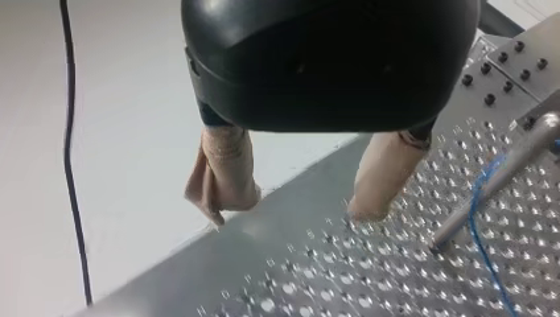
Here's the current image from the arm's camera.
Question: How much extra depth does the surface at (86,61) have over the surface at (534,227) (cm)?
Answer: About 5.9 centimeters.

Question: Quick one: depth of the surface at (29,197) (cm)?
Answer: About 31.9 centimeters.

Question: Which sits further from the lens, the surface at (169,101) or the surface at (68,211)?
Answer: The surface at (169,101).

Question: How far from the camera would you say the surface at (333,160) is (cm)?
Answer: About 35.4 centimeters.

Question: How far from the camera would you say the surface at (107,185) is (cm)?
Answer: About 32.8 centimeters.

Question: Can you estimate how far the surface at (169,101) is from the surface at (534,227) (cm)?
Answer: About 33.8 centimeters.

Question: From the surface at (333,160), how far is the surface at (107,185) (cm)?
Answer: About 19.0 centimeters.

